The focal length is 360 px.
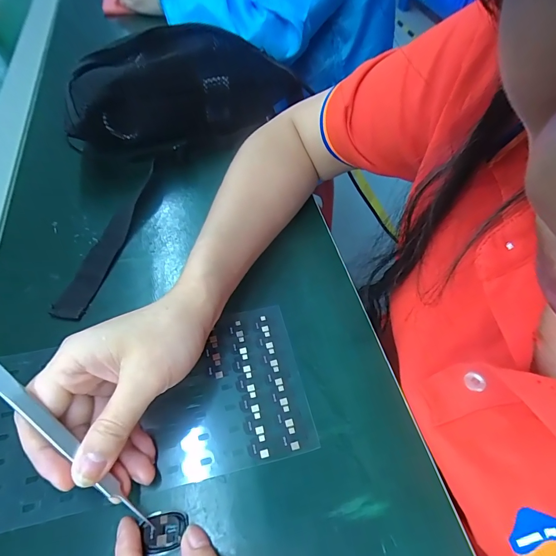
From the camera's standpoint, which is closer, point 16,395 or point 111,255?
point 16,395

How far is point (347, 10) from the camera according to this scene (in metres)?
0.596

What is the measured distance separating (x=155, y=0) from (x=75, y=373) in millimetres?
694

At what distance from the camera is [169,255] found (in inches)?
12.83

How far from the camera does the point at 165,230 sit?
1.131ft

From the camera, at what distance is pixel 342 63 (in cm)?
67.8

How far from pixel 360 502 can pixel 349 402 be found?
6.1cm

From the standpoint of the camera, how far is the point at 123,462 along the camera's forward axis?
207 millimetres

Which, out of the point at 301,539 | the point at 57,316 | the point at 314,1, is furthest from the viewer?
the point at 314,1

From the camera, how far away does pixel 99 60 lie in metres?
0.368

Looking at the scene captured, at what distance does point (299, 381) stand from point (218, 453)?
7.3cm

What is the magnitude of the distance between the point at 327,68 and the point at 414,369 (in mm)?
629

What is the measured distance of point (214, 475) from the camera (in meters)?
0.225

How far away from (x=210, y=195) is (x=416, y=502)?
32.1cm

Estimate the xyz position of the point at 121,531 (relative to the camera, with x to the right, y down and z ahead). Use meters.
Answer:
(-0.085, 0.138, 0.194)

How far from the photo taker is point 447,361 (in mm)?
226

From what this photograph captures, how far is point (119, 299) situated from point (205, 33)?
13.29 inches

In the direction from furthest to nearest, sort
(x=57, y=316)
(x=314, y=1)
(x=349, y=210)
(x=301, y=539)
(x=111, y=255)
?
(x=314, y=1), (x=349, y=210), (x=111, y=255), (x=57, y=316), (x=301, y=539)

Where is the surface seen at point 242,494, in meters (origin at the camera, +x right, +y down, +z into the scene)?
(-0.022, 0.133, 0.221)

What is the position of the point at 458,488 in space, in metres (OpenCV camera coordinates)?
(0.112, 0.130, 0.221)

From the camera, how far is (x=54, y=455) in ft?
0.607

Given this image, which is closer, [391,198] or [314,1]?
[391,198]

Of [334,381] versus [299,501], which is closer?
[299,501]
